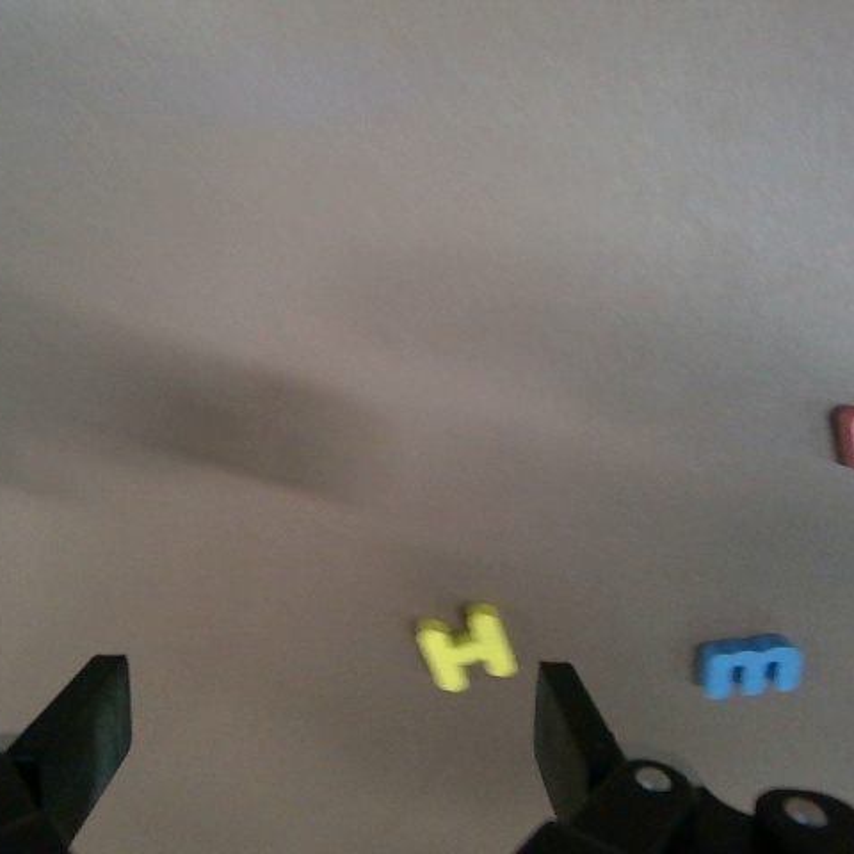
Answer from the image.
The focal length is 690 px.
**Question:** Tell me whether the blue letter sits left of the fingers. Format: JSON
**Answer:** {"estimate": false}

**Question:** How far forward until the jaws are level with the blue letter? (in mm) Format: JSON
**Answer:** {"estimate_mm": 104}

